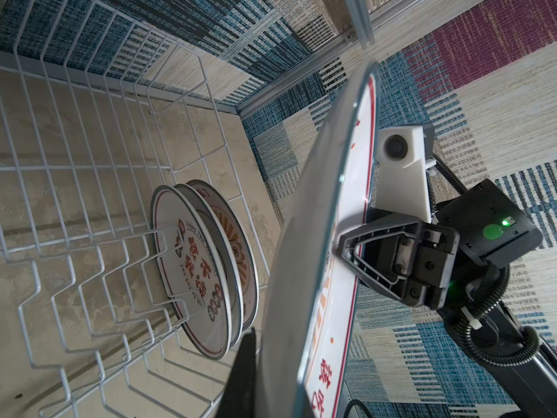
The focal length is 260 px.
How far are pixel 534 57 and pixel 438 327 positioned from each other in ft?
1.94

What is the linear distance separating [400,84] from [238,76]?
390 millimetres

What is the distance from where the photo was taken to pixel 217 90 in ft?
2.14

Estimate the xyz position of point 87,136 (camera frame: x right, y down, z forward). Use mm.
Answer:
(-268, -94, 352)

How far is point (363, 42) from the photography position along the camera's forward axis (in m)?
0.58

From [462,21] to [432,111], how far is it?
0.17 metres

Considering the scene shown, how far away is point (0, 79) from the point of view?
28.4cm

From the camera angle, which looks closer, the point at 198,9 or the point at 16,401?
the point at 16,401

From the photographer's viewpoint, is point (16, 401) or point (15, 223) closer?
point (16, 401)

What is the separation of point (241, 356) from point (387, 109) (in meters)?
0.69

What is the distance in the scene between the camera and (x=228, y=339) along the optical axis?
258mm

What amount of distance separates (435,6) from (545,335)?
711 mm

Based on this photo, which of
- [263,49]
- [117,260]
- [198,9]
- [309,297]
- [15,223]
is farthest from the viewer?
[263,49]

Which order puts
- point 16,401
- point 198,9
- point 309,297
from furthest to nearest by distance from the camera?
point 198,9, point 16,401, point 309,297

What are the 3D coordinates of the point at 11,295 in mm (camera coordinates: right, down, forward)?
(-259, 78, 245)

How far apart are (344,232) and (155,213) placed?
266 millimetres

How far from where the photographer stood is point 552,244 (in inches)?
22.54

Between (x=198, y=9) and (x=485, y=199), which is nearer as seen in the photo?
(x=485, y=199)

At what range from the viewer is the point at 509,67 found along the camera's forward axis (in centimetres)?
54.6

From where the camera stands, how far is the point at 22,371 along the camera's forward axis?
23.9 centimetres

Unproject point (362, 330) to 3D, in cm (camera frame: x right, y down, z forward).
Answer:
(23.9, 32.8, 78.4)

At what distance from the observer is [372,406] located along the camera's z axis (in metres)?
0.82

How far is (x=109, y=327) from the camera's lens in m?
0.31
